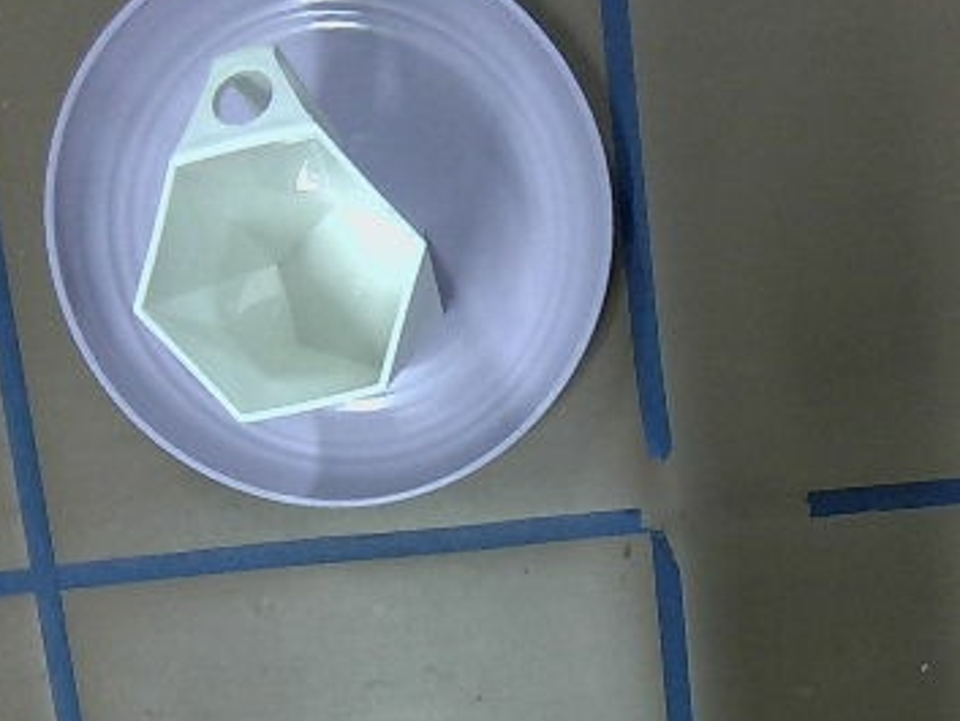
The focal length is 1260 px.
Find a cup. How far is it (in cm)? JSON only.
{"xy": [281, 287], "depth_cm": 46.2}
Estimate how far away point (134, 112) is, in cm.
44.9
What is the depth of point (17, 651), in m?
0.492
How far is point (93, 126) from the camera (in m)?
0.446
